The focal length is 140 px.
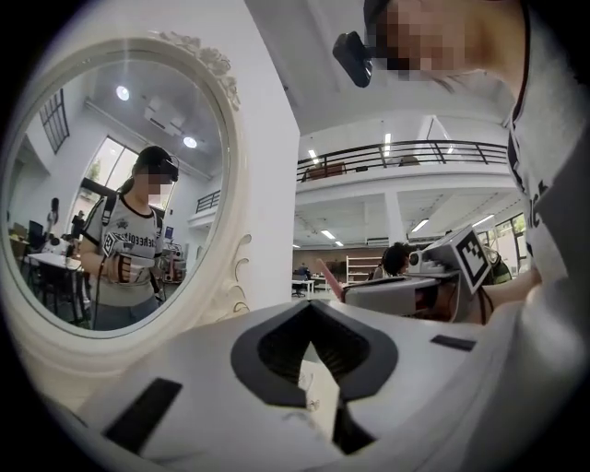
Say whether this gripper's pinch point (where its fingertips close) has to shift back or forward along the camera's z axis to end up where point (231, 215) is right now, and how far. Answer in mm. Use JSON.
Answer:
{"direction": "forward", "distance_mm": 185}

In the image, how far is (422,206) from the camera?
2.79 meters

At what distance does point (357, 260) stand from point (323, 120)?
4.76 meters

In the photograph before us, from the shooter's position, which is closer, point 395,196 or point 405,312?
point 405,312

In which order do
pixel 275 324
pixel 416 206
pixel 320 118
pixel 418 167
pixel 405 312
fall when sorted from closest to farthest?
pixel 275 324
pixel 405 312
pixel 418 167
pixel 416 206
pixel 320 118

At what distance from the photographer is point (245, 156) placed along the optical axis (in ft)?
1.09

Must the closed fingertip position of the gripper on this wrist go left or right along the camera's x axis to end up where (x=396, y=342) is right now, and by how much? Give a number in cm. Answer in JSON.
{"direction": "right", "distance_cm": 3.2}

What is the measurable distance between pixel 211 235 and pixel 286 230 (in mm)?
373

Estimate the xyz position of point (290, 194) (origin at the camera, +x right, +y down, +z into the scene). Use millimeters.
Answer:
(-62, -212, 700)

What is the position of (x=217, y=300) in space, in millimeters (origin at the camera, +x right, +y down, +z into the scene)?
(-179, 136, 248)

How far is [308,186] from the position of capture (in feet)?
9.15

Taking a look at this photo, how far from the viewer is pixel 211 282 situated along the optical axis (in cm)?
23.4

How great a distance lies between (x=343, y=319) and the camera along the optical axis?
7.6cm

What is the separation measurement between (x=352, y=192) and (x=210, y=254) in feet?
8.48

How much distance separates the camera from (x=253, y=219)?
0.41 metres

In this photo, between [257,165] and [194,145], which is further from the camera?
[257,165]

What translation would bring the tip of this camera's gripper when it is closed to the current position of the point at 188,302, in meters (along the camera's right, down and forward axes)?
(-0.206, 0.064, 0.077)

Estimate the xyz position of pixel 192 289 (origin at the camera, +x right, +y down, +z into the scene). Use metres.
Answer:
(-0.199, 0.098, 0.203)

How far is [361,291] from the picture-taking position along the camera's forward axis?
13.5 centimetres

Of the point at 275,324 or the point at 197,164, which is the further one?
the point at 197,164

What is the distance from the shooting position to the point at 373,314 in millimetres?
77

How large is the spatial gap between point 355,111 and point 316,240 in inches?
167.92

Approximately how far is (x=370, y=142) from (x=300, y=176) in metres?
2.56

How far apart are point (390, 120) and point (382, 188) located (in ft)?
9.22

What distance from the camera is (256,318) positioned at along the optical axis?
0.08 m

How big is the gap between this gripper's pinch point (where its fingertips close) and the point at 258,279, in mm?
340

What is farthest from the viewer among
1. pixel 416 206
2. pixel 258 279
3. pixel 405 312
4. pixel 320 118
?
pixel 320 118
